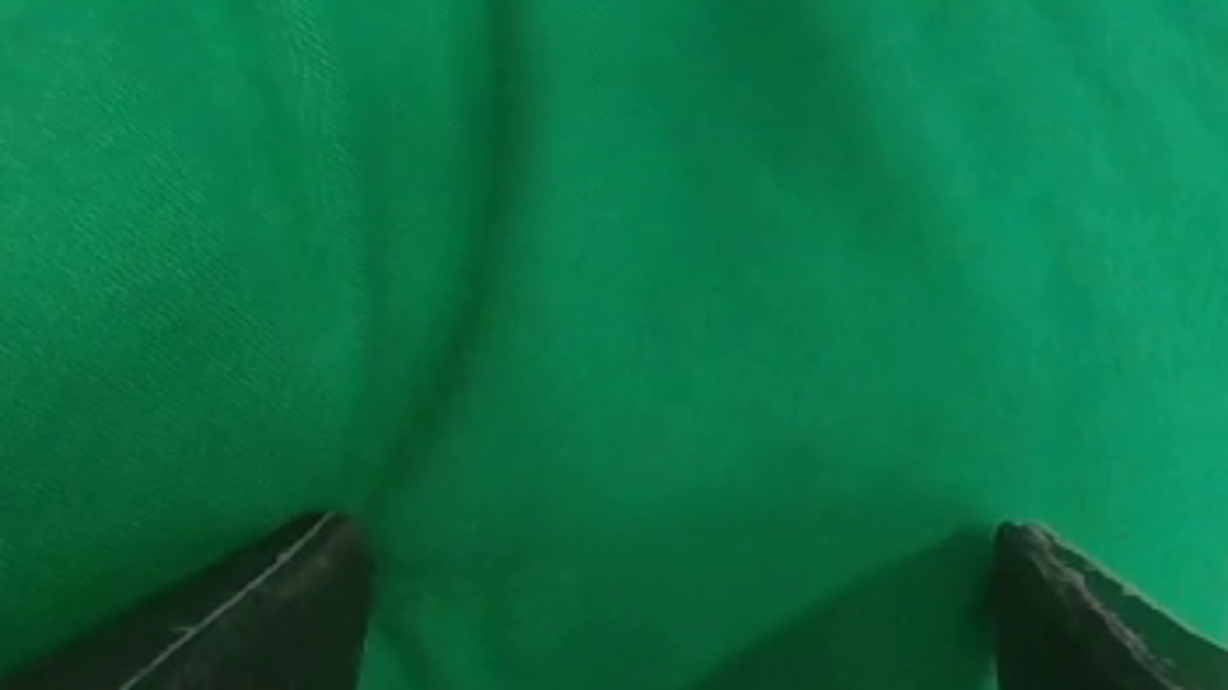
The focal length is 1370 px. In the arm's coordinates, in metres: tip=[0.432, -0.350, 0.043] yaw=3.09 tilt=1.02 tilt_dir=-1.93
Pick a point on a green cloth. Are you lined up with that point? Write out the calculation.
Green cloth: at (600, 33)
Spot straight below the gripper: (666, 550)
Error right in the picture ≈ -0.009 m
Error up in the picture ≈ 0.057 m
Picture right, in the arm's axes = (cos(yaw), sin(yaw)) = (cos(3.09), sin(3.09)) = (-0.999, 0.052)
Picture up, in the arm's axes = (-sin(yaw), cos(yaw)) = (-0.052, -0.999)
Move = error right * picture right + error up * picture up = -0.009 * (-0.999, 0.052) + 0.057 * (-0.052, -0.999) = (0.006, -0.057) m
New position = tip + move = (0.432, -0.350) + (0.006, -0.057) = (0.438, -0.407) m
Distance to move = sqrt(0.006^2 + (-0.057)^2) = 0.057 m
Lined up (within 0.02 m)? 0.057 >= 0.02, so no
